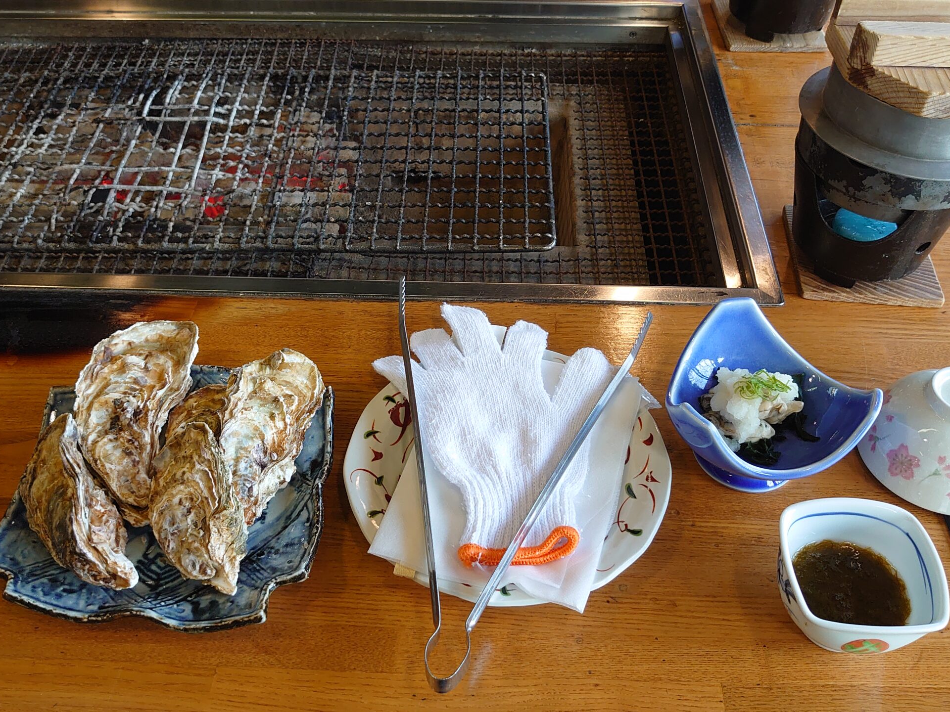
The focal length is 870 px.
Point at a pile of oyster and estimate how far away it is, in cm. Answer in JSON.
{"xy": [166, 456], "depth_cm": 60.5}
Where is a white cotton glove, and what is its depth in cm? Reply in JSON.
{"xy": [501, 428], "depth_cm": 66.2}
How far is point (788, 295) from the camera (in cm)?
81.9
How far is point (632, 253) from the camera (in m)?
0.914
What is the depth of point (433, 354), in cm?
71.6
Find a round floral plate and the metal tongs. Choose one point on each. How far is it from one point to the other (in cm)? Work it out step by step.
Round floral plate: pixel (397, 447), depth ≈ 66.1 cm
Metal tongs: pixel (528, 517), depth ≈ 58.8 cm
Gap in the image plane ≈ 10.4 cm
Depth gap = 66.1 - 58.8 = 7.3 cm
Total distance = sqrt(gap in the image plane^2 + depth gap^2) = sqrt(10.4^2 + 7.3^2) = 12.7 cm
